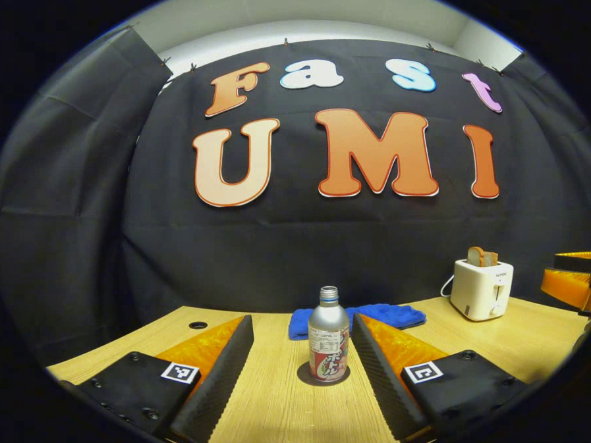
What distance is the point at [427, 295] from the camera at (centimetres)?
The camera is 51.1 cm from the point at [427, 295].
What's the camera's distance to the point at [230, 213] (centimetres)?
The point at [230, 213] sits about 55.1 cm away.
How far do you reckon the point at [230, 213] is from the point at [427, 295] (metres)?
Roughly 0.642 m.
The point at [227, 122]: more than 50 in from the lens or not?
No.
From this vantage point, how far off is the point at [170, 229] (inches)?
22.4 in from the camera.
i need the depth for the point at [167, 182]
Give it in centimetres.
It's about 59.0 cm away.
